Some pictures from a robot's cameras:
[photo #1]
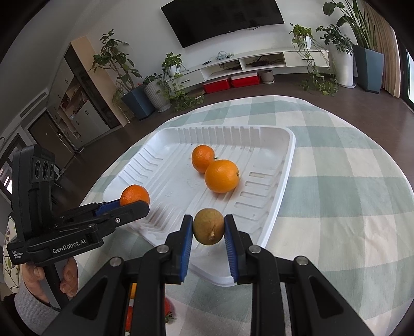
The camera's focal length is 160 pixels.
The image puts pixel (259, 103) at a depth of 31 cm.
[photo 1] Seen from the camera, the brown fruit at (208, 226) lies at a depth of 11 cm.
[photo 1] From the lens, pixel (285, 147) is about 18 cm away.
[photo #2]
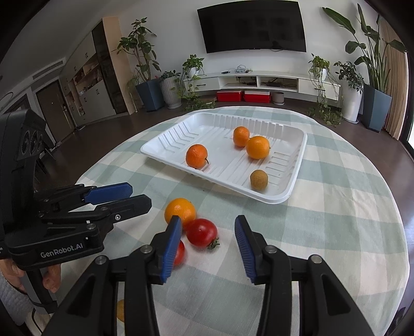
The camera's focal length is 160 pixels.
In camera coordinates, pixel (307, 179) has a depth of 20 cm.
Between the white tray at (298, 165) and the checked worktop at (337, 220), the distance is 9 cm.
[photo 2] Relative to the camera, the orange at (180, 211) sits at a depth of 17 cm.
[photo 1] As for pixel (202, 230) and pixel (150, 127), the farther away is pixel (150, 127).
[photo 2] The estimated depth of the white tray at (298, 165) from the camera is 19 cm.
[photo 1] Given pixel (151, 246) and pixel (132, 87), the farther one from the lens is pixel (132, 87).
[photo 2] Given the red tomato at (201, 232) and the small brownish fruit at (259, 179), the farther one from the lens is the small brownish fruit.
